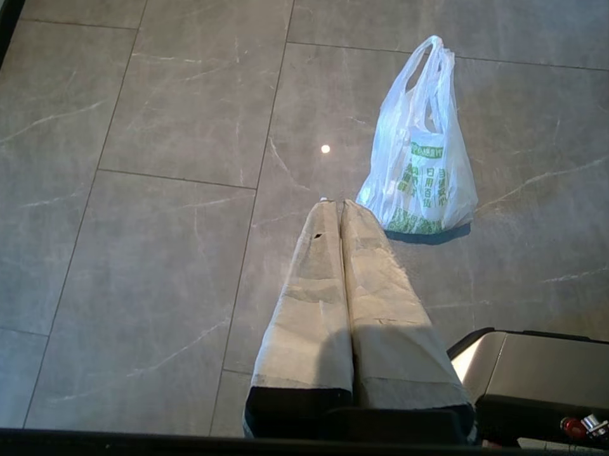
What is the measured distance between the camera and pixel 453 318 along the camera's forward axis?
0.869 meters

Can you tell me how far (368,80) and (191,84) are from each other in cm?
44.7

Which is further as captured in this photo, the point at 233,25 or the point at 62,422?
the point at 233,25

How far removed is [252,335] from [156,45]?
2.590ft

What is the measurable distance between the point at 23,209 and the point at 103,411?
20.65 inches

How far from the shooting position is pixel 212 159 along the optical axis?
987mm

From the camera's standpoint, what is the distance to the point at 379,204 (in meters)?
0.834

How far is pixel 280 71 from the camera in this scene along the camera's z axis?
1036 millimetres

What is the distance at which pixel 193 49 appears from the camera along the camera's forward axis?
106.6 centimetres

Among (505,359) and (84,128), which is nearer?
(505,359)

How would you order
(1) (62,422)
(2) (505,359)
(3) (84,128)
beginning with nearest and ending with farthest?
(2) (505,359), (1) (62,422), (3) (84,128)

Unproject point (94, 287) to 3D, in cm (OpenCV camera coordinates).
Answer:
(-48.2, 13.6, 92.4)

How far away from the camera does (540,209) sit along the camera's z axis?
91.4 cm

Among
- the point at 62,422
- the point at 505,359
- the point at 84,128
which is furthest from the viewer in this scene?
the point at 84,128

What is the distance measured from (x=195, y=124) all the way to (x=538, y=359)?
86.4 cm

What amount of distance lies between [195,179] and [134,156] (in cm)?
17.0

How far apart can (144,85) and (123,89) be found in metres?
0.057

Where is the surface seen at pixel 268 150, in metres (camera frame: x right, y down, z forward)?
(-0.088, -0.187, 0.990)

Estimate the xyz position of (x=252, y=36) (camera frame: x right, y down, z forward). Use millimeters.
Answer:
(-138, -498, 1066)

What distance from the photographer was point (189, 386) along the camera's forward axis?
2.816 feet

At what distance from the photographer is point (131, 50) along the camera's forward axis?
107.6cm

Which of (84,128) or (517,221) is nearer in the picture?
(517,221)

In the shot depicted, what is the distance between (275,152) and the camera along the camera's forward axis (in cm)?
98.8
